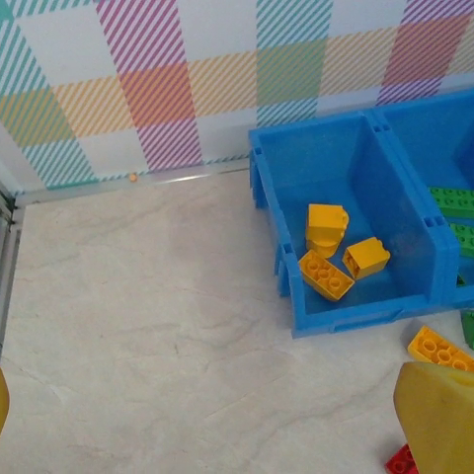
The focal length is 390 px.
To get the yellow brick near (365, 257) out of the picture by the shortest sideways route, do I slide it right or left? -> right
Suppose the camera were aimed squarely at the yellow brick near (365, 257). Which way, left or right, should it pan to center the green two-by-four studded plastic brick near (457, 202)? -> right
